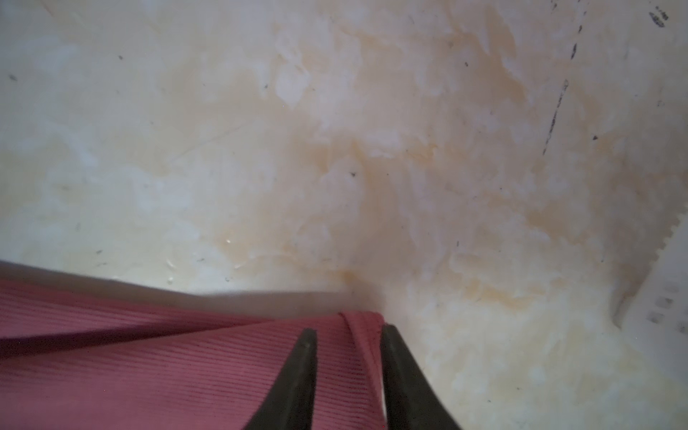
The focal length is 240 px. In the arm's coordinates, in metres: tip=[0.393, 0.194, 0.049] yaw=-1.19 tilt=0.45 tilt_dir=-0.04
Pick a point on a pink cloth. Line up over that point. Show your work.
Pink cloth: pixel (104, 363)
Spot straight below the gripper: (334, 312)
Offset right in the picture ~ -0.095 m
Offset up in the picture ~ -0.007 m
Picture right, in the arm's axes = (cos(yaw), sin(yaw)) = (cos(-1.19), sin(-1.19)) = (0.372, -0.928)
Picture up, in the arm's axes = (-sin(yaw), cos(yaw)) = (0.928, 0.372)
Move = offset right * picture right + offset up * picture up = -0.095 * (0.372, -0.928) + (-0.007) * (0.928, 0.372) = (-0.042, 0.086) m
New position = tip + move = (0.393, 0.194) + (-0.042, 0.086) = (0.351, 0.280) m
Length of the move = sqrt((-0.042)**2 + 0.086**2) = 0.096 m
Lined up to begin with (within 0.02 m)? 0.096 >= 0.02, so no
